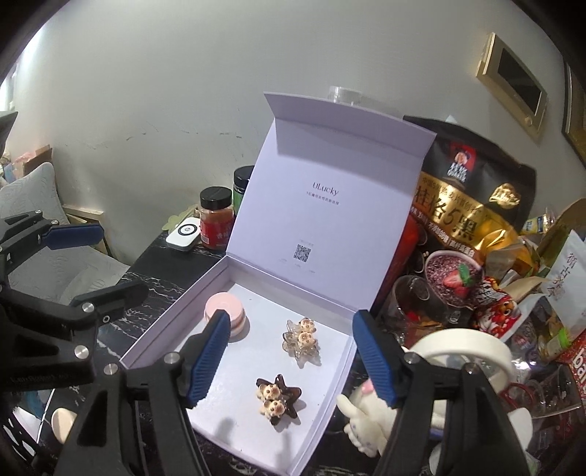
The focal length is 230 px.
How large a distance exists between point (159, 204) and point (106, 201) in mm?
287

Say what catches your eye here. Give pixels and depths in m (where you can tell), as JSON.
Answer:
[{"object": "round pink case", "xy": [222, 301], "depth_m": 0.287}, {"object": "open pale lilac box", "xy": [172, 319], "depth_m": 0.255}, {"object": "glass cup", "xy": [414, 304]}]

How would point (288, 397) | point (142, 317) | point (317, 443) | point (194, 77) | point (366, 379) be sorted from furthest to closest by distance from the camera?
point (194, 77) > point (142, 317) > point (366, 379) > point (288, 397) > point (317, 443)

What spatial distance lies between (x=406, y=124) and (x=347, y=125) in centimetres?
8.1

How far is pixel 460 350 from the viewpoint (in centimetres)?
10.0

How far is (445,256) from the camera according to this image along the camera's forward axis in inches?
9.81

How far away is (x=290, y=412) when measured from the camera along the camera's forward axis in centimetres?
20.0

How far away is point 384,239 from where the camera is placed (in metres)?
0.27

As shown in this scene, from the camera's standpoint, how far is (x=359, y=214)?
0.27 metres

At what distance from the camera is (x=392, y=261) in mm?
280

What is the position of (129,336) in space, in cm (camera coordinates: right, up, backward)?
(-24.2, -12.4, -25.6)

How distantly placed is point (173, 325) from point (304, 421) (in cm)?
20.5

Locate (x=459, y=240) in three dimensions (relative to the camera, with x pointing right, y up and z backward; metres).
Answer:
(0.214, 0.017, -0.227)

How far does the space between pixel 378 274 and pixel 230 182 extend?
381 mm

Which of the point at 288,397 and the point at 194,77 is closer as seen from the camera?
the point at 288,397

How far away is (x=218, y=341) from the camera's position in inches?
3.77

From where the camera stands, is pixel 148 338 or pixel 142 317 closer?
pixel 148 338

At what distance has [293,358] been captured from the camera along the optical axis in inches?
10.99
